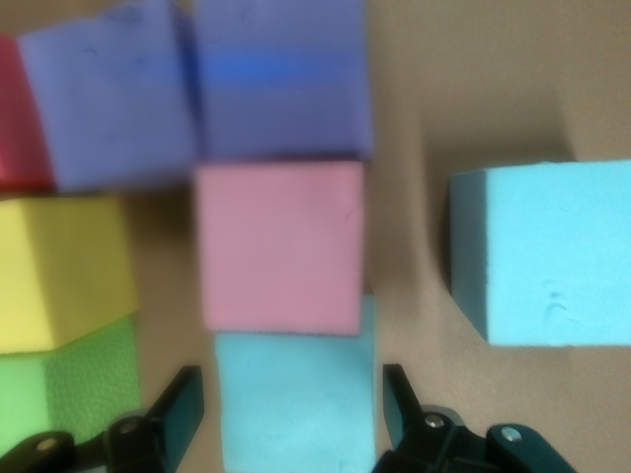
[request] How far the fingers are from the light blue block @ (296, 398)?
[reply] About 2.2 centimeters.
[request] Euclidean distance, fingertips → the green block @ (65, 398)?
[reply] About 10.4 centimeters.
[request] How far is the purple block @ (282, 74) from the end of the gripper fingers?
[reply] About 12.1 centimeters.
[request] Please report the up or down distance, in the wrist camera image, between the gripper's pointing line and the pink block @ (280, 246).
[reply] Up 5.9 centimeters.
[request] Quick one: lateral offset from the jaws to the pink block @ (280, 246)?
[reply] Left 0.3 centimeters.
